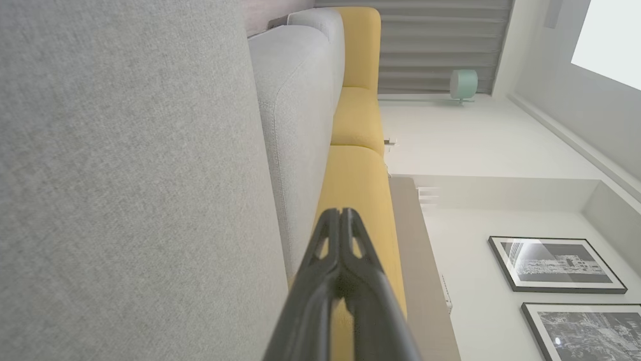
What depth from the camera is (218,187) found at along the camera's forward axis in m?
0.27

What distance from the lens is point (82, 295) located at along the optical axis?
0.14 meters

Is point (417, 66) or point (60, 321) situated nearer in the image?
point (60, 321)

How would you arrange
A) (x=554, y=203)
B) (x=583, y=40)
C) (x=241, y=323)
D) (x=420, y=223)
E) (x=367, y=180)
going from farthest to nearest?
(x=583, y=40) > (x=554, y=203) > (x=420, y=223) > (x=367, y=180) > (x=241, y=323)

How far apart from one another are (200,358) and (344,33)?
8.913 ft

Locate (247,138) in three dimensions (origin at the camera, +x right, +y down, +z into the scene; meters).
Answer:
(-0.079, -0.046, 0.345)

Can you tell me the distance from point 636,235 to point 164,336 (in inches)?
92.83

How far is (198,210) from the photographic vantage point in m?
0.24

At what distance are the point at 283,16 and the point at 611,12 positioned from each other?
2424mm

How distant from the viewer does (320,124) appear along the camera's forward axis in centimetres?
113.6

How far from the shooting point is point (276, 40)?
3.469ft

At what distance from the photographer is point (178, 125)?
213mm

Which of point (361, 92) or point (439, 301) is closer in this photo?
point (439, 301)

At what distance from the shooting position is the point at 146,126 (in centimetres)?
18.4

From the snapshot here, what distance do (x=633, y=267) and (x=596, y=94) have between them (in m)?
1.46

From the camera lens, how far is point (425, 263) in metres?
1.45

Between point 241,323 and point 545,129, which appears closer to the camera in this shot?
point 241,323

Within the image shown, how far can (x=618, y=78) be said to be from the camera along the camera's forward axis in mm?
2069

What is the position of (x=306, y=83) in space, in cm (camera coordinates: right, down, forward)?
(-3.8, -27.3, 89.3)

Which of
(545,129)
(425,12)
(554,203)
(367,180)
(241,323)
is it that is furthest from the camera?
(425,12)

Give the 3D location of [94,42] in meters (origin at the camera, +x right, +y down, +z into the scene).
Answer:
(-0.105, -0.064, 0.148)

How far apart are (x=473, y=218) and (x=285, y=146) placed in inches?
70.44

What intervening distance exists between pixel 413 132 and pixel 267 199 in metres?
2.58
